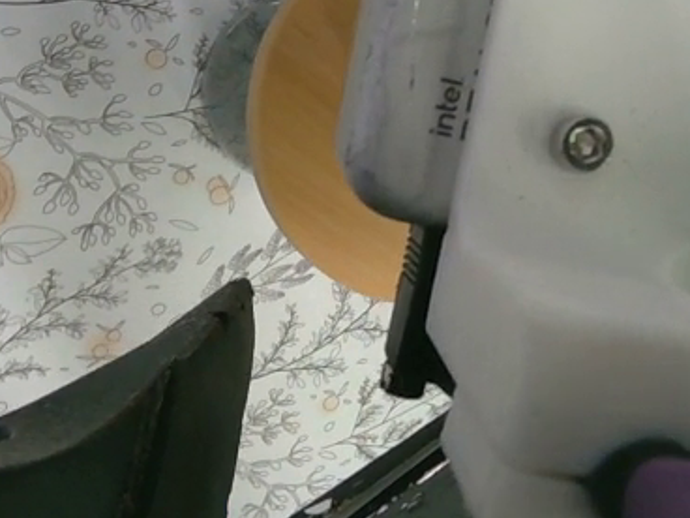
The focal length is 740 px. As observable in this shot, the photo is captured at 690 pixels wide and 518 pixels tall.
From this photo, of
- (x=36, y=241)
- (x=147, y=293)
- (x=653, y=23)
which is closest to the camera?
(x=653, y=23)

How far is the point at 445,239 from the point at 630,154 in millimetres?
19

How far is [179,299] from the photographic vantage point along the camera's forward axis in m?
0.359

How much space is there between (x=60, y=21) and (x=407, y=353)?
286mm

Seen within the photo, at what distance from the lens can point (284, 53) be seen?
200mm

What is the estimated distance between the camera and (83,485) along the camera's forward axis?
0.212ft

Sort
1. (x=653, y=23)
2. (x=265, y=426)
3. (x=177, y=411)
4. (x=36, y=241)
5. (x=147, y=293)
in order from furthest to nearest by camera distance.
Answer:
(x=265, y=426) → (x=147, y=293) → (x=36, y=241) → (x=177, y=411) → (x=653, y=23)

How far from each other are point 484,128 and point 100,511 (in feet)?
0.159

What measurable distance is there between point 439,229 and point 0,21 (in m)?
0.284

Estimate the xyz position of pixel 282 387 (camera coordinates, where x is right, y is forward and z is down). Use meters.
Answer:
(-0.032, 0.395, 0.067)

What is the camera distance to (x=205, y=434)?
10.6 centimetres

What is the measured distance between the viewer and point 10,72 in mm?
303

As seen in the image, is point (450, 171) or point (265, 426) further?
point (265, 426)

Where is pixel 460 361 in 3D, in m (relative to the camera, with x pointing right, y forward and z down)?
(0.010, 0.062, 0.009)

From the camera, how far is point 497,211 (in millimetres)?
65

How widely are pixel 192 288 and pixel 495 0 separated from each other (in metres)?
0.312

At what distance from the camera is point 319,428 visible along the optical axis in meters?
0.411

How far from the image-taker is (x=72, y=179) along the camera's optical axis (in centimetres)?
32.4

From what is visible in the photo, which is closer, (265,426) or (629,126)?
(629,126)

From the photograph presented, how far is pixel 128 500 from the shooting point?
76 mm

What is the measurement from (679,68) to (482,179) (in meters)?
0.020

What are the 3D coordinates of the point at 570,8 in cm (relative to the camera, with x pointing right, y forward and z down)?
(2.0, 6.2, -2.2)
